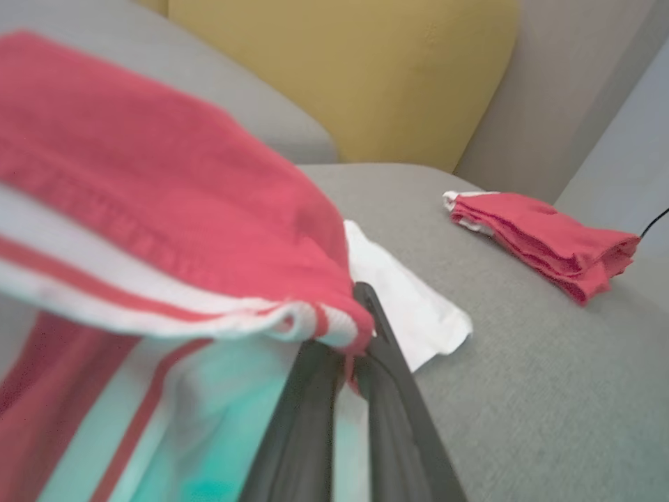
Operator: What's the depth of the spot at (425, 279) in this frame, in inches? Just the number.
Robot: 9.5
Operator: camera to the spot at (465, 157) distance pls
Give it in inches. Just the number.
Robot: 31.4
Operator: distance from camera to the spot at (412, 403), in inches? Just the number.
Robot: 2.5
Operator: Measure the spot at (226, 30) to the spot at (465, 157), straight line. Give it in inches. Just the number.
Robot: 28.1
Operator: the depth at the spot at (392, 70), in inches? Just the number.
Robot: 22.6
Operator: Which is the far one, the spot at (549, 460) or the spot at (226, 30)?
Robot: spot at (226, 30)
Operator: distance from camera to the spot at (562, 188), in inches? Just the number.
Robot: 32.5
